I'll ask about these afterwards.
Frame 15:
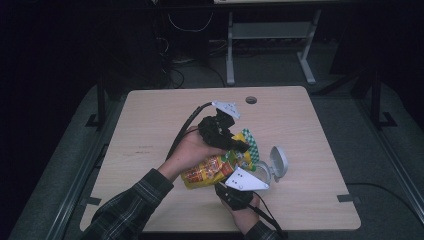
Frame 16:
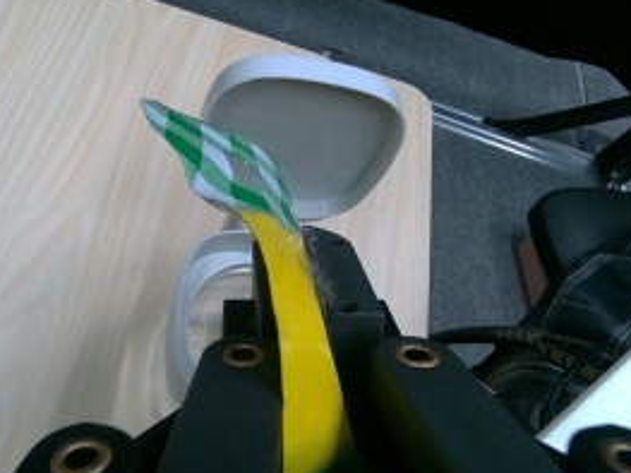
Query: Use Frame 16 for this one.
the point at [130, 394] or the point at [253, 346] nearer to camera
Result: The point at [253, 346]
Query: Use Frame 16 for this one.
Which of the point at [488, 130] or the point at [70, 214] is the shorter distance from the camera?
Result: The point at [70, 214]
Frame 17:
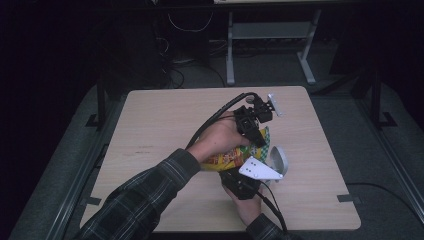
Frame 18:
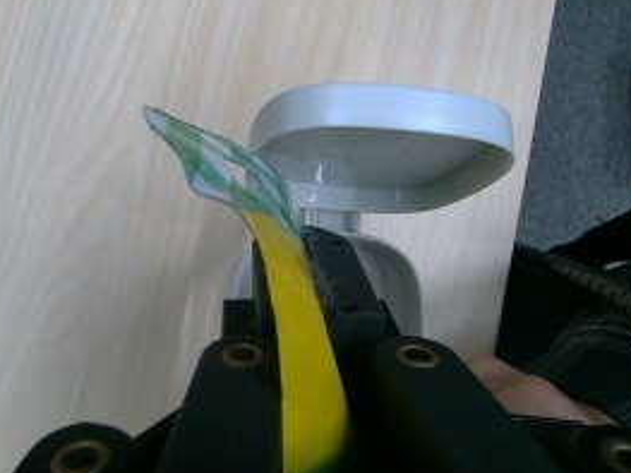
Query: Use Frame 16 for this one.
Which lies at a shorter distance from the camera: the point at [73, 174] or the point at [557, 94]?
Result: The point at [73, 174]
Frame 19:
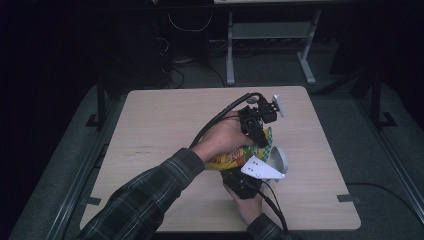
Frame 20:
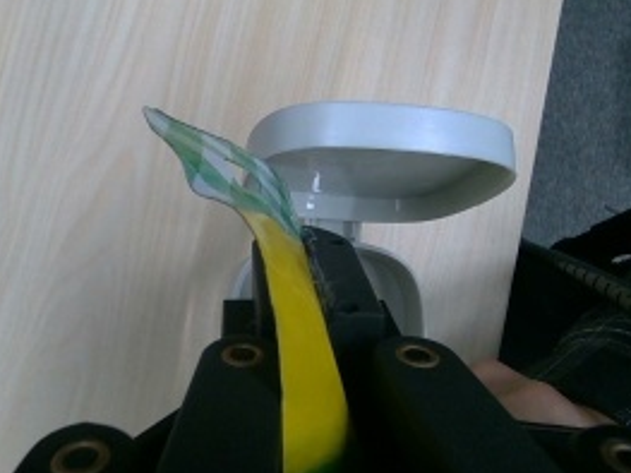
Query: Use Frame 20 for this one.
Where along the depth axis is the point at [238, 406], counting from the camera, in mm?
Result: ~62 mm
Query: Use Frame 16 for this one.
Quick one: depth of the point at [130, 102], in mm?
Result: ~359 mm
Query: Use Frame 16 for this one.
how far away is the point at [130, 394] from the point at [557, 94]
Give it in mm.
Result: ~1679 mm
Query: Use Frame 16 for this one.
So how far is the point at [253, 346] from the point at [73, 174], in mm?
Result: ~287 mm
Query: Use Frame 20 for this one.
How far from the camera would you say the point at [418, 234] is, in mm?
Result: ~317 mm
